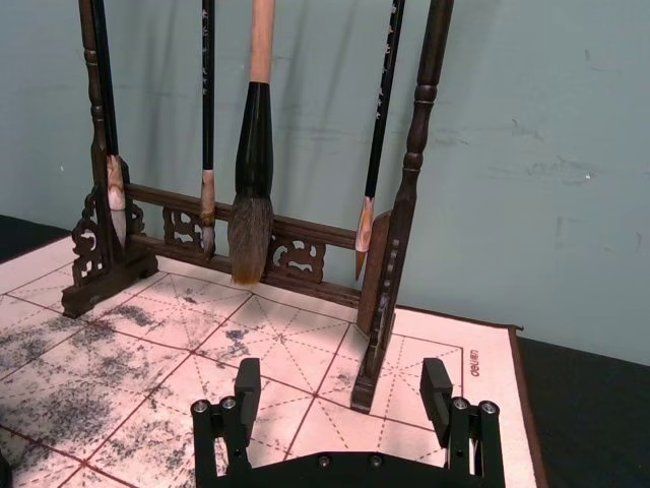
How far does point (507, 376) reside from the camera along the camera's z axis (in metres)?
0.312

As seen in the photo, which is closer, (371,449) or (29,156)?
(371,449)

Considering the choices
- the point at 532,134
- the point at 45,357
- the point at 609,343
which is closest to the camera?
the point at 45,357

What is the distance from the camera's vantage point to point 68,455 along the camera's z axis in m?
0.224

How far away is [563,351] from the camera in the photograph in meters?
0.349

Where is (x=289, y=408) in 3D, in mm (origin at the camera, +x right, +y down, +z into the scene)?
(-24, 111, 270)

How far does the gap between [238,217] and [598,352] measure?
35.4 cm

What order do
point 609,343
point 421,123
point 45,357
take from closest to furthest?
1. point 421,123
2. point 45,357
3. point 609,343

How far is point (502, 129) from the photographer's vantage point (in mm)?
337

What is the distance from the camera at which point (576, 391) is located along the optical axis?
11.81 inches

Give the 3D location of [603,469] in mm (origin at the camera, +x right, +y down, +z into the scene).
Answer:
(170, 137, 241)

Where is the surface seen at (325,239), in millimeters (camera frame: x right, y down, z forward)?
(0, -4, 291)

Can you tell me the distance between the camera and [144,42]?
0.403m

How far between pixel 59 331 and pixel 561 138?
43.9 centimetres

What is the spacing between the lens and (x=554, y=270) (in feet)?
1.188

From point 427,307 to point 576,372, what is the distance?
139 mm

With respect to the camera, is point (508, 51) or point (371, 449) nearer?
point (371, 449)

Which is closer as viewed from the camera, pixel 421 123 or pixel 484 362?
pixel 421 123

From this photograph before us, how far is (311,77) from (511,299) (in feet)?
0.929

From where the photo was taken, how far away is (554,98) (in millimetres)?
318

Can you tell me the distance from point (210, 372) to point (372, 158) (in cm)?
19.2

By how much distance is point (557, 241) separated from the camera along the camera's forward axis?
1.159ft

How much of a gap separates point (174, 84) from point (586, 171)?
15.69 inches
